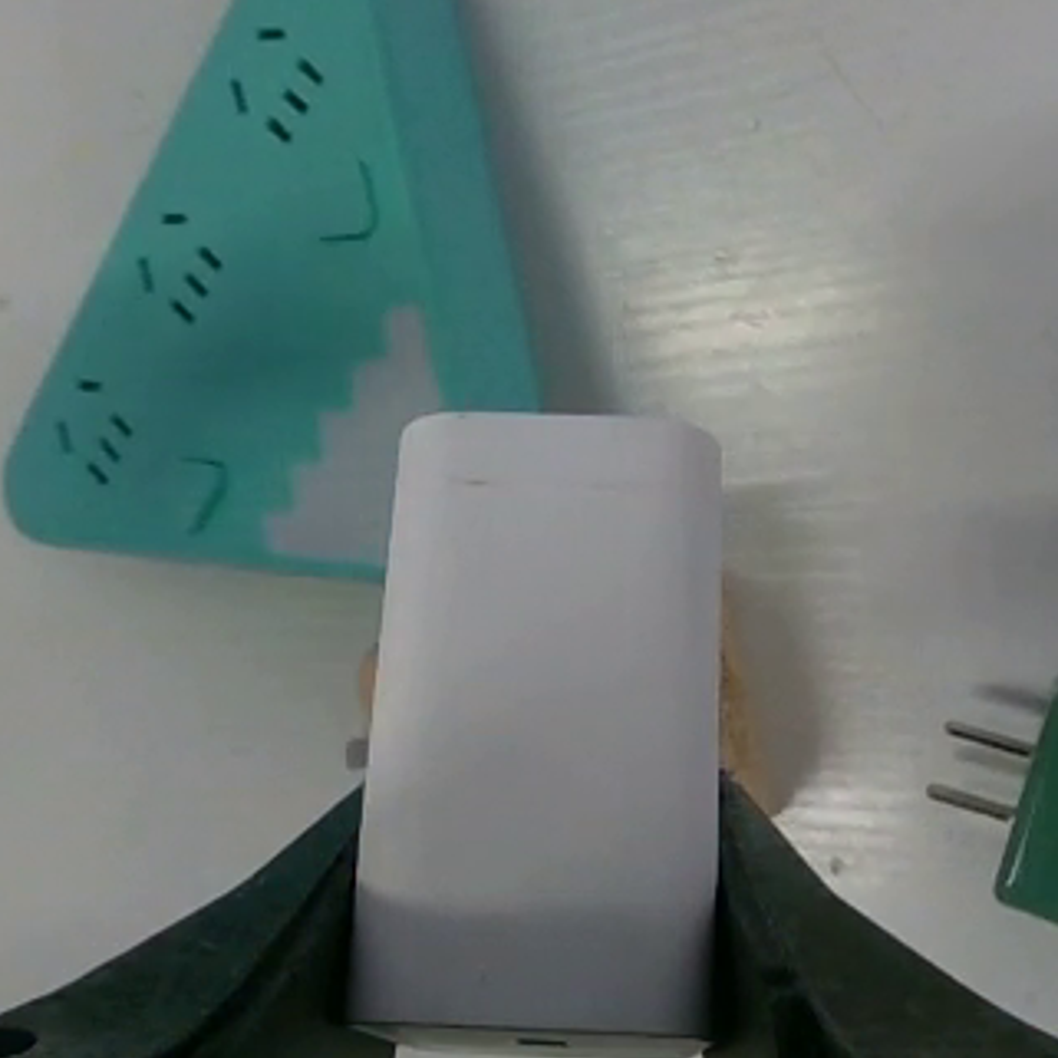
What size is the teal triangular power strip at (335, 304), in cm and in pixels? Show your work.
True span ~ 11.6 cm
Endpoints: (208, 560), (467, 42)
Span in the image = sqrt((467 - 208)**2 + (560 - 42)**2) = 579 px
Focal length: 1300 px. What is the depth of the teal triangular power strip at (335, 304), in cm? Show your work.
Depth = focal length * true span / span in the image = 1300 * 11.6 / 579 = 26.0 cm
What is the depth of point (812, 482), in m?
0.256
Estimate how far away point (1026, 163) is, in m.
0.233
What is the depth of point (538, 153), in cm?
26.7
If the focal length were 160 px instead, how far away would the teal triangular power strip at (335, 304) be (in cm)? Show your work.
Depth = focal length * true span / span in the image = 160 * 11.6 / 579 = 3.2 cm
